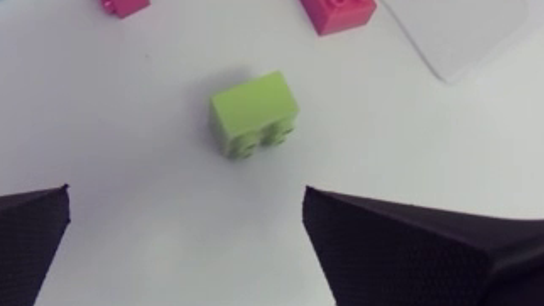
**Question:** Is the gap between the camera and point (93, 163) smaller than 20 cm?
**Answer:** yes

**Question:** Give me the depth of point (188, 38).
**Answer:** It's roughly 0.187 m from the lens.

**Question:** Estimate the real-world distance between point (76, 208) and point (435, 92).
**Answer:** Somewhere around 0.195 m.

